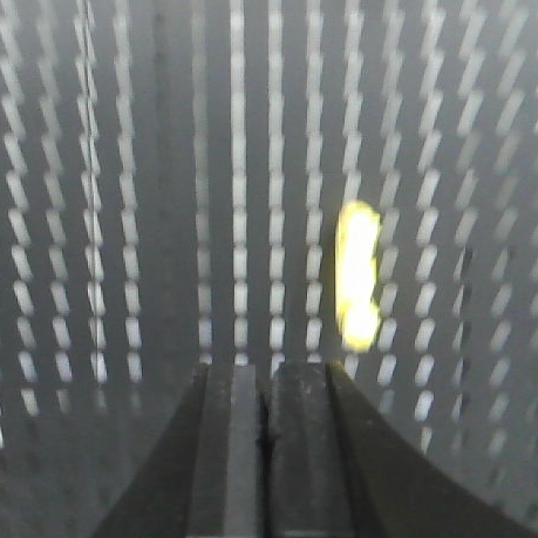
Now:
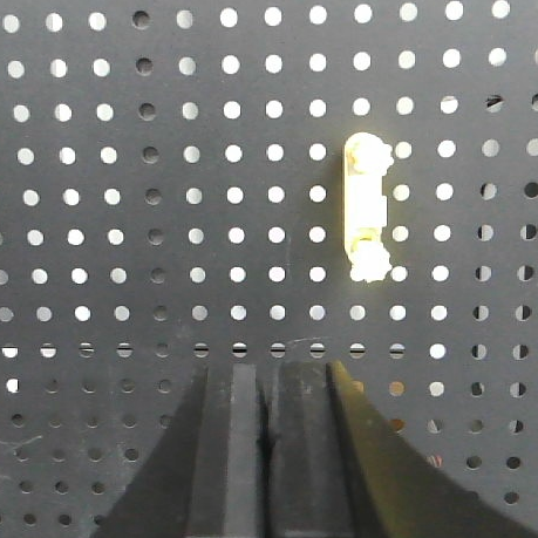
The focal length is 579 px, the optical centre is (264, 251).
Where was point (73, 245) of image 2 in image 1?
[92, 295]
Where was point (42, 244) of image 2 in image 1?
[64, 294]
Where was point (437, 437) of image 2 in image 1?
hidden
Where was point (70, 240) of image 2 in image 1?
[89, 291]
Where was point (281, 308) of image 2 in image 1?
hidden
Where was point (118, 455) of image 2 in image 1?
hidden
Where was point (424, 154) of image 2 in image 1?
[410, 222]
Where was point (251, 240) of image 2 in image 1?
[254, 296]
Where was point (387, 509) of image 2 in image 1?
on the gripper
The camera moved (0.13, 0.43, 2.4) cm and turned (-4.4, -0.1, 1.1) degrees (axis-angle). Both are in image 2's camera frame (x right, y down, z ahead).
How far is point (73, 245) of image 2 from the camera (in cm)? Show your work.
Match in image 1: (92, 295)
Lens distortion: small
Without the rotation = (92, 295) rotated by (4.4, 0.1, -1.1) degrees = (94, 254)
Shift in x = 94 − 73 = 21 px
Pixels from centre = 94 − 264 = -170 px
Depth = (focal length × move right − pixels from centre × move ahead) ÷ shift = (579 × 0.13 − (-170) × 2.4) ÷ 21 = (75.27 − (-408)) ÷ 21 = 483.27 ÷ 21 = 23.0 cm
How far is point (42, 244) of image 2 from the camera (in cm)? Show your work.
Match in image 1: (64, 294)
Lens distortion: small
Without the rotation = (64, 294) rotated by (4.4, 0.1, -1.1) degrees = (66, 253)
Shift in x = 66 − 42 = 24 px
Pixels from centre = 66 − 264 = -198 px
Depth = (focal length × move right − pixels from centre × move ahead) ÷ shift = (579 × 0.13 − (-198) × 2.4) ÷ 24 = (75.27 − (-475.2)) ÷ 24 = 550.47 ÷ 24 = 22.9 cm
